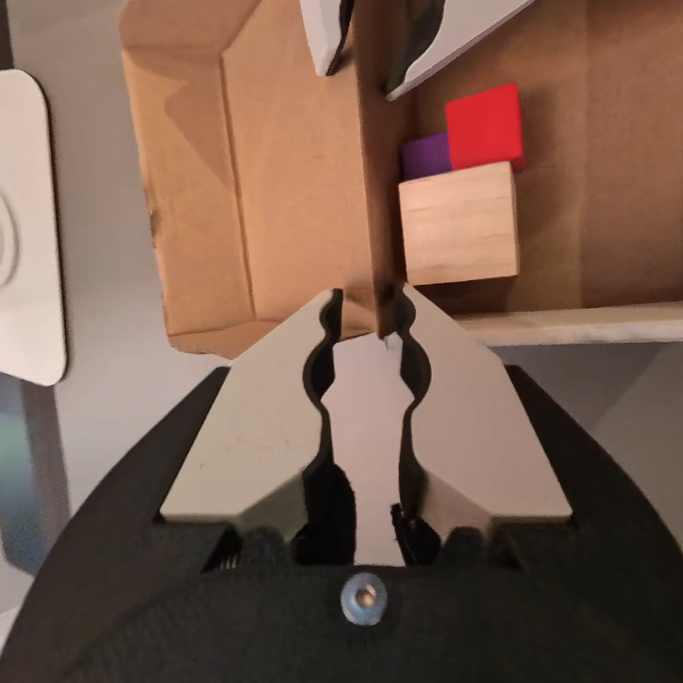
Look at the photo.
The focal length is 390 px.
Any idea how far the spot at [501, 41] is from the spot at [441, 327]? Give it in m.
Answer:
About 0.130 m
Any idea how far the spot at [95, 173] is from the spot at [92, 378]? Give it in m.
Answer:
About 0.147 m
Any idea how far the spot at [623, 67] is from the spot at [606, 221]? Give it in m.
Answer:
About 0.055 m
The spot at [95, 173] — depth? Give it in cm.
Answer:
About 26.5 cm
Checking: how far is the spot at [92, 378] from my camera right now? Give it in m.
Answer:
About 0.307 m
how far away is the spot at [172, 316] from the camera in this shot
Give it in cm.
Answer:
About 21.6 cm
